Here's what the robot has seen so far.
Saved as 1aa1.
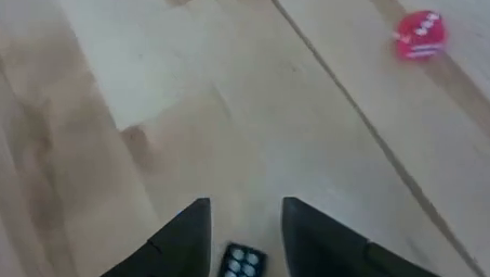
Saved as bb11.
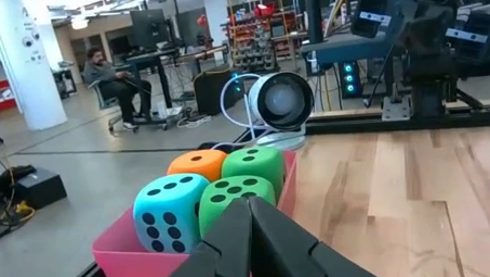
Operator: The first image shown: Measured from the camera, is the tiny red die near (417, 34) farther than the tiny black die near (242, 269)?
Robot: Yep
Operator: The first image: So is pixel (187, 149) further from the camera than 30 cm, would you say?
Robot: Nope
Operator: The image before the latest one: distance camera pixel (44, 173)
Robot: 13.1 cm
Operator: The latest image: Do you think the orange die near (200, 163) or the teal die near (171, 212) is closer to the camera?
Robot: The teal die
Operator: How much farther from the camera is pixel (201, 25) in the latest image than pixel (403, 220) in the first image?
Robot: 541.8 cm
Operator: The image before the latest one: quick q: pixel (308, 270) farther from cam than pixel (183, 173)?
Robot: Nope
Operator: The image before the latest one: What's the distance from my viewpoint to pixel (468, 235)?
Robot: 12.2 cm
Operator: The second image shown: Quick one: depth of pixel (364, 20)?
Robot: 56.5 cm
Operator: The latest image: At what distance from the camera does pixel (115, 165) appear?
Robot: 354.2 cm
